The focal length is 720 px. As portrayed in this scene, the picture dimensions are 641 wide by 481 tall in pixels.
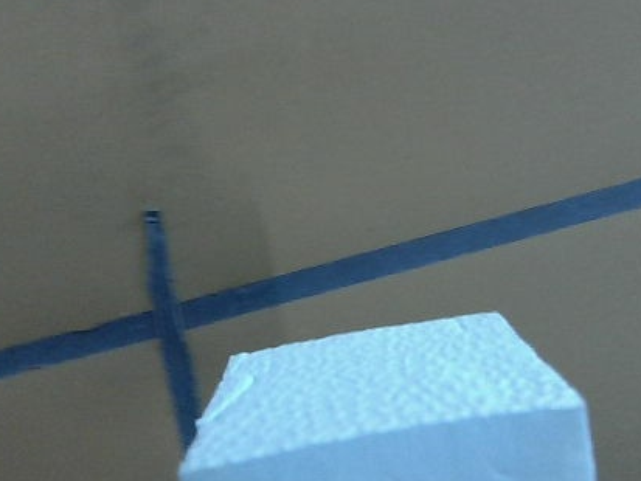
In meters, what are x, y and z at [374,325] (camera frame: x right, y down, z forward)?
(0.019, 0.029, 0.249)

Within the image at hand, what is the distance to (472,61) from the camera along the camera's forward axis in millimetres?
248

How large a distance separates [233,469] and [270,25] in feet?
0.584

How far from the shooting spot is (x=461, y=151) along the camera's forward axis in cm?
24.8

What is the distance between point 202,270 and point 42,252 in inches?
2.13

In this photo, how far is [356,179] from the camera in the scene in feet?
0.815

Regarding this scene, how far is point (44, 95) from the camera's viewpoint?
9.78 inches

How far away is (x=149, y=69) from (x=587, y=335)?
0.581ft

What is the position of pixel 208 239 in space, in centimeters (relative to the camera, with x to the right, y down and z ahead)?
(-3.8, 0.0, 24.9)

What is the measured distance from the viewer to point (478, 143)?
0.814 ft

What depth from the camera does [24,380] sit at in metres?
0.249

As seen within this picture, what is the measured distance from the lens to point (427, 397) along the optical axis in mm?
125

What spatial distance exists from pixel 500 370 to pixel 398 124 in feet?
0.399

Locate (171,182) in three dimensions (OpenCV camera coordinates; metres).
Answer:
(-0.051, -0.020, 0.249)

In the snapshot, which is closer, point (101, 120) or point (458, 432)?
point (458, 432)

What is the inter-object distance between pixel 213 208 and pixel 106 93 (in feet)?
0.176

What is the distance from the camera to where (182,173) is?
24.9 centimetres

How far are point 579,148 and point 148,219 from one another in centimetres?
15.1

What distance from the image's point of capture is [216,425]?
0.386ft

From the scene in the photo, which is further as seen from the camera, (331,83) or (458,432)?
(331,83)

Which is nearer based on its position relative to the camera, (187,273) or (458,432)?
(458,432)
